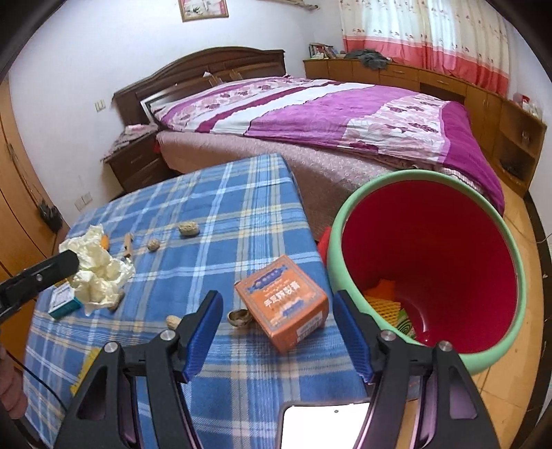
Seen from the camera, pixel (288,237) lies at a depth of 23.0 cm.
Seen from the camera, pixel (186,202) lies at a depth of 31.1 cm.
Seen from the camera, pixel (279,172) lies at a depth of 33.2 cm.
